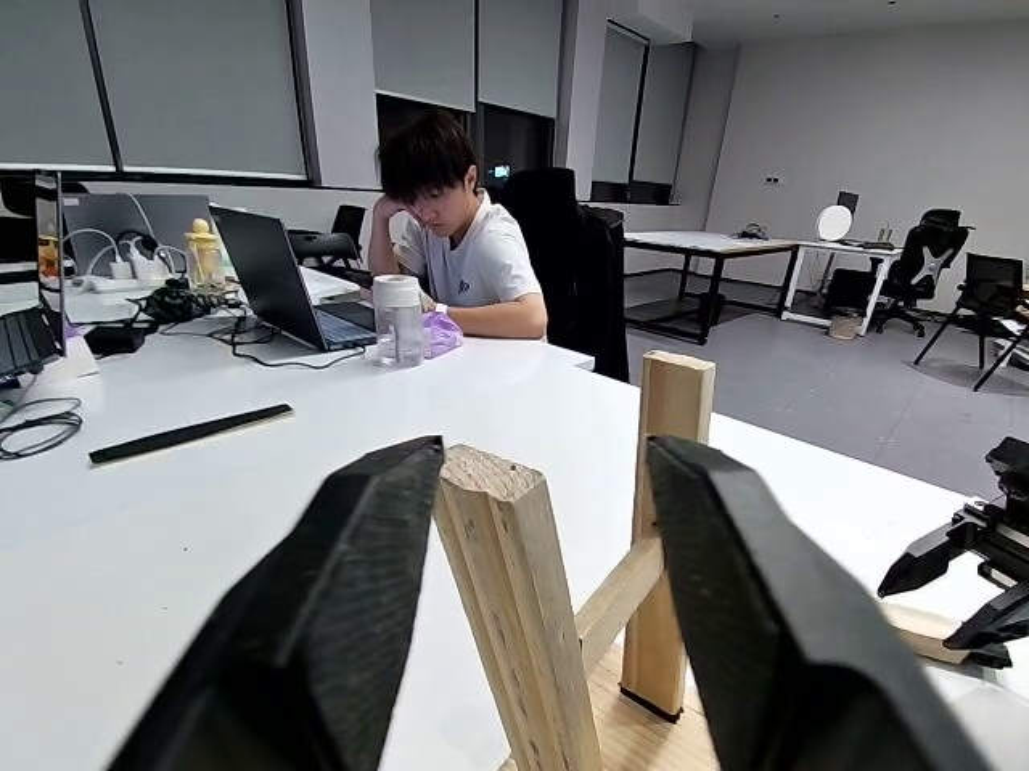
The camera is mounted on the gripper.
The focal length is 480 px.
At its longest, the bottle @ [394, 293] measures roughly 15.3cm.
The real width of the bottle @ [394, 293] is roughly 7.4cm.
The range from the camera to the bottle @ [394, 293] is 81.1cm.
